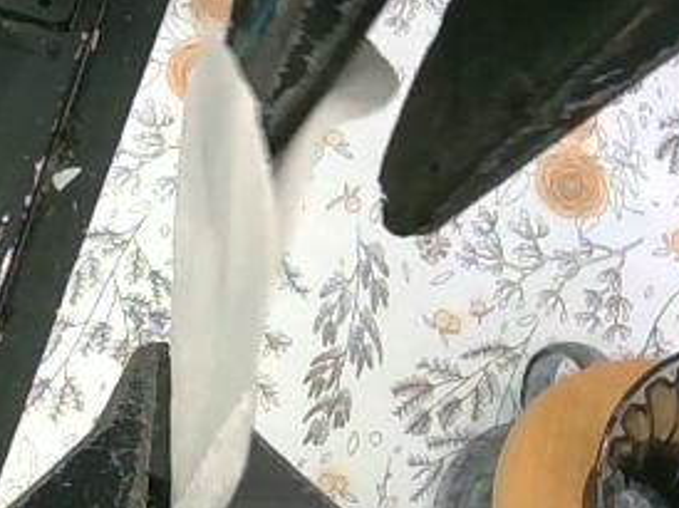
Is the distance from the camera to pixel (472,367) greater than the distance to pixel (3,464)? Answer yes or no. Yes.
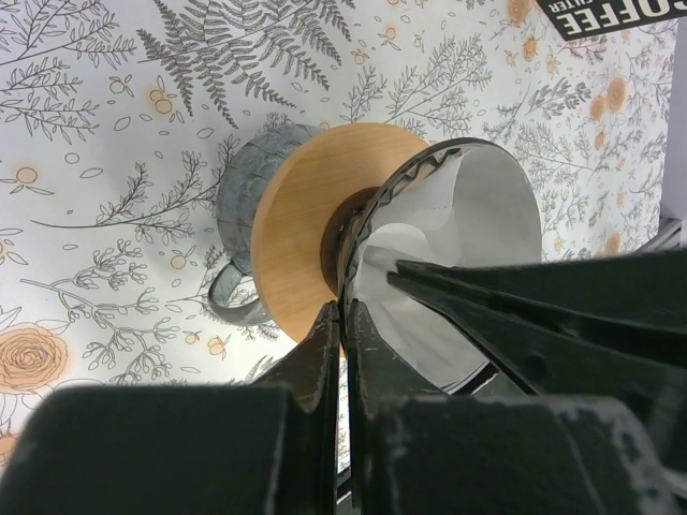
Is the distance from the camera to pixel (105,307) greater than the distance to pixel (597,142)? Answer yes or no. No.
